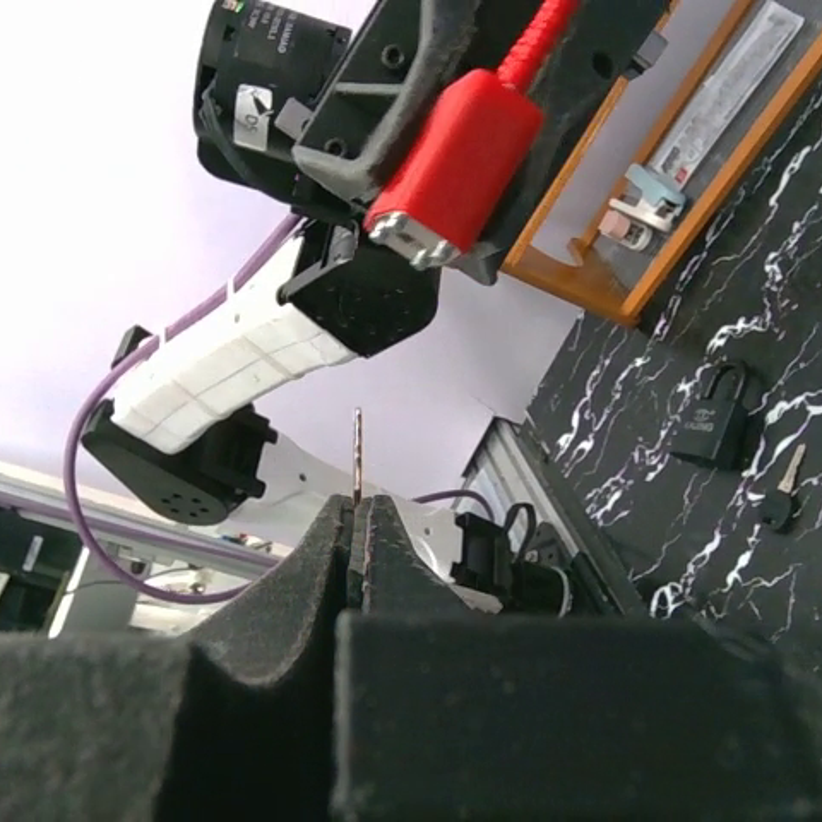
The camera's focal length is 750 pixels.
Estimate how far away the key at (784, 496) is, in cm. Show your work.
Physical size ≈ 5.4 cm
Opposite edges: (769, 528), (804, 458)
Size in pixels = √((804 − 769)² + (528 − 458)²) = 78 px
Distance from the camera = focal length × physical size ÷ size in pixels = 750 × 5.4 ÷ 78 = 51.9 cm
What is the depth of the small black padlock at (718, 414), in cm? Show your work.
Physical size ≈ 4.6 cm
Opposite edges: (688, 408), (749, 420)
Size in pixels = √((749 − 688)² + (420 − 408)²) = 62 px
Distance from the camera = focal length × physical size ÷ size in pixels = 750 × 4.6 ÷ 62 = 55.6 cm
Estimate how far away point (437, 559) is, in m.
0.628
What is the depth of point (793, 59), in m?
0.627
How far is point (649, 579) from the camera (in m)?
0.611
